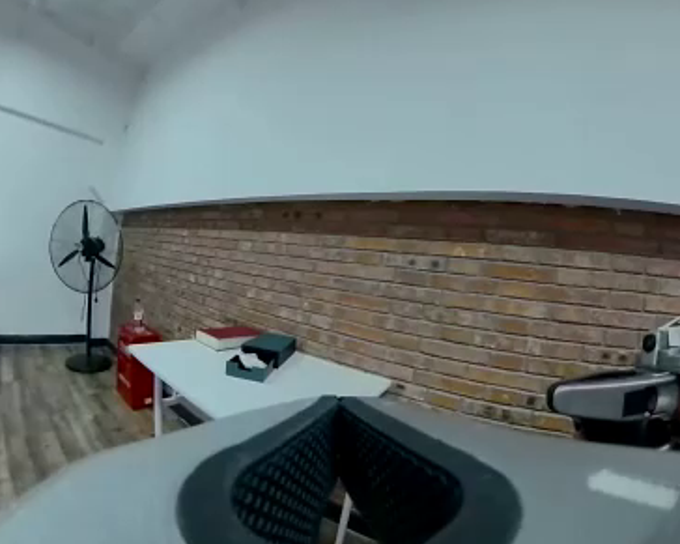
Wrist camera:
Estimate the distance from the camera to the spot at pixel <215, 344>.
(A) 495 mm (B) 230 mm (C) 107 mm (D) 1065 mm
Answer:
(D) 1065 mm
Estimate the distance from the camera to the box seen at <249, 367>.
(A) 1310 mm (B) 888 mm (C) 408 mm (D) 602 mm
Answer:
(B) 888 mm
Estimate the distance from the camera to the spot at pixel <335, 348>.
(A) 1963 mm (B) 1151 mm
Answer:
(B) 1151 mm
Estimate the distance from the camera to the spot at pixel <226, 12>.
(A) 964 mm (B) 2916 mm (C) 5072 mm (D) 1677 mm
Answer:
(D) 1677 mm
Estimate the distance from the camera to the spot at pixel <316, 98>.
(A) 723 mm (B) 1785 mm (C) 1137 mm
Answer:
(C) 1137 mm
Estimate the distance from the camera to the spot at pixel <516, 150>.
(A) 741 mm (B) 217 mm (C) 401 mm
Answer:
(A) 741 mm
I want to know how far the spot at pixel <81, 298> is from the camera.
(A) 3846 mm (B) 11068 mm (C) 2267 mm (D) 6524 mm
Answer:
(C) 2267 mm
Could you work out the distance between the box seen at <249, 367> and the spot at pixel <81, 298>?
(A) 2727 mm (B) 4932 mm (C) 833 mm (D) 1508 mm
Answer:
(A) 2727 mm
